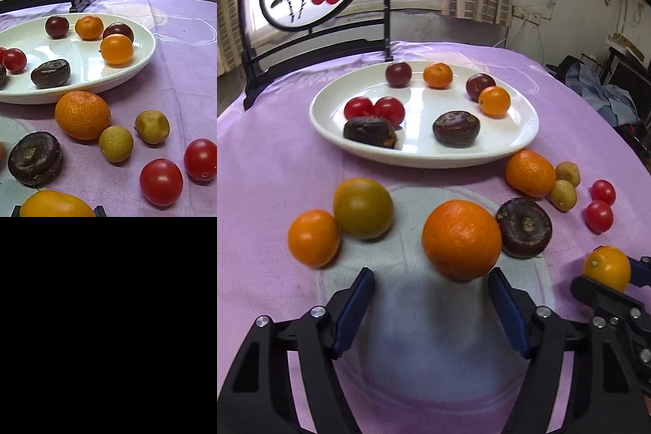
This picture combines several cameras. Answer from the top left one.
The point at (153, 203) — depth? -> 12.7 centimetres
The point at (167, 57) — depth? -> 28.6 centimetres
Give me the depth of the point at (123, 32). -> 27.4 centimetres
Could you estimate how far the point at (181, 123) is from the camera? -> 19.2 centimetres
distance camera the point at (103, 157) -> 16.5 centimetres
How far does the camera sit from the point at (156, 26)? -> 37.0 centimetres
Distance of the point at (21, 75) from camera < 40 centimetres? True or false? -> True
